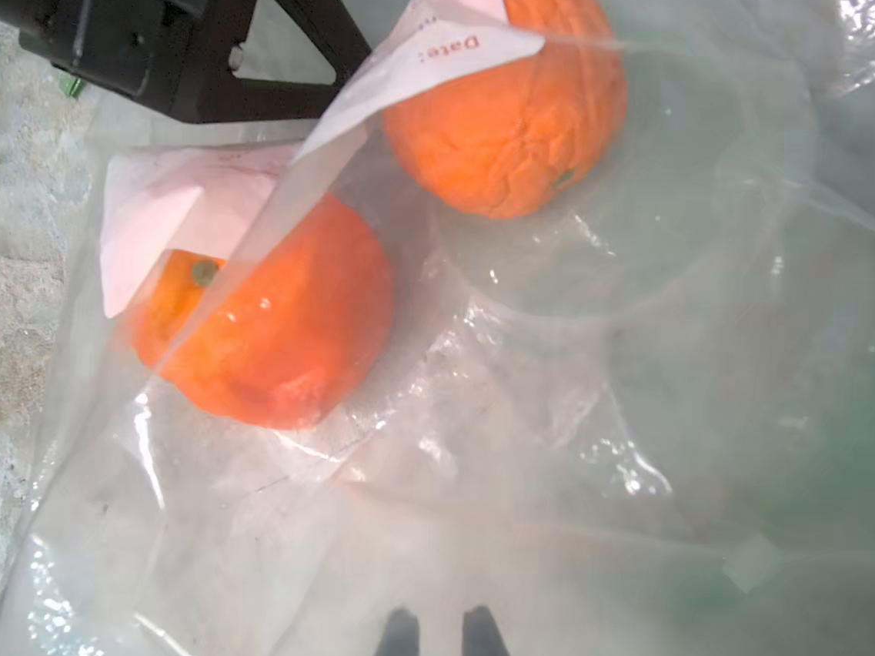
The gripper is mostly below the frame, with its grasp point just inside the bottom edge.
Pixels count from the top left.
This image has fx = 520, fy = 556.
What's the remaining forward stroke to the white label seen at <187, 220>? About 7.0 cm.
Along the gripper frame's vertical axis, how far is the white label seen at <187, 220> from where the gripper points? 5.4 cm up.
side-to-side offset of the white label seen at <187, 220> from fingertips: 6.4 cm to the left.
